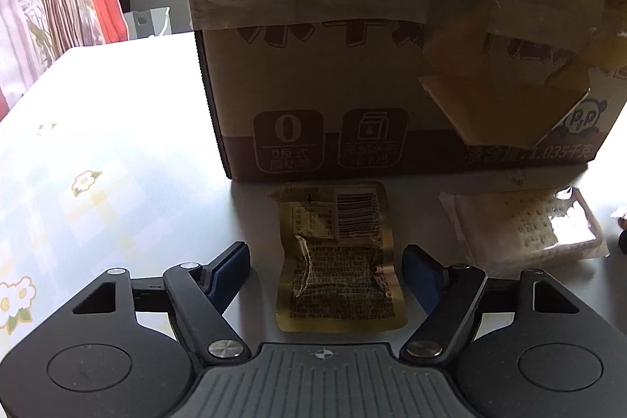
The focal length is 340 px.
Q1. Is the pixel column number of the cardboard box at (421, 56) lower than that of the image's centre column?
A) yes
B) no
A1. B)

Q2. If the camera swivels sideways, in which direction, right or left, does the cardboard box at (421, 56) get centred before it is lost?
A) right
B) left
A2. A)

